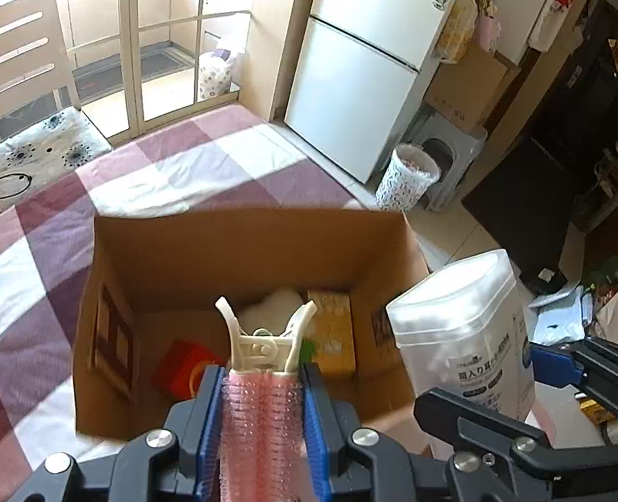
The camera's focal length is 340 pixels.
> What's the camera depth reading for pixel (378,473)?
6.3cm
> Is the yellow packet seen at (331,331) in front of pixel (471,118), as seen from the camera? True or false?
true
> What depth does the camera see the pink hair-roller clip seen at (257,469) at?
9.1cm
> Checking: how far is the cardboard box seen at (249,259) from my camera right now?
27.0cm
